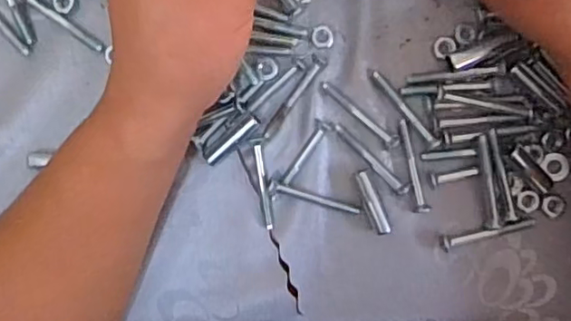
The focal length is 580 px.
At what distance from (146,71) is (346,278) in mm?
179

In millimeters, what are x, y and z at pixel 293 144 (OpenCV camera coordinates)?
(5, -9, 349)

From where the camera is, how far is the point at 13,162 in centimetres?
35.5

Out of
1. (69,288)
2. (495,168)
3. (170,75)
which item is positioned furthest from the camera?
(495,168)

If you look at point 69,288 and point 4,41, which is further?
point 4,41

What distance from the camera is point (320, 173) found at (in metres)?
0.349

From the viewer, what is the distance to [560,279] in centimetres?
35.1

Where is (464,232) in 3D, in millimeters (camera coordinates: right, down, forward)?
(106, 43, 347)

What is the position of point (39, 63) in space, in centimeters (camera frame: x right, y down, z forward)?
(-14.8, -5.8, 35.1)

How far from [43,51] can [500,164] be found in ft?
0.911

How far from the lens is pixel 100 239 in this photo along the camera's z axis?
0.935 ft

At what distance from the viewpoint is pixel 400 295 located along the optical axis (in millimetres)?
357

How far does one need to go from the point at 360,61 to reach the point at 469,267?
0.459 feet

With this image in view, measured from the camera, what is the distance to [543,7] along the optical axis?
273 millimetres

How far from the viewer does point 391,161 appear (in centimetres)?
34.8

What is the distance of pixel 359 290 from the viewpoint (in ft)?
1.171

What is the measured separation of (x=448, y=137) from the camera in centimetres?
34.0

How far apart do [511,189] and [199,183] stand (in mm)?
185

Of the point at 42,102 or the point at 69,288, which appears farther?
the point at 42,102

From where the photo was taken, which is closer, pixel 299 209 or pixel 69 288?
pixel 69 288

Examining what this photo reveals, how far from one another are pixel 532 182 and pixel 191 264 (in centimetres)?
20.9

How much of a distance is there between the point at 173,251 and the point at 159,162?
0.096 m

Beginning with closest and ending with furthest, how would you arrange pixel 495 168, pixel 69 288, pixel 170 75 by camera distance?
pixel 170 75 < pixel 69 288 < pixel 495 168
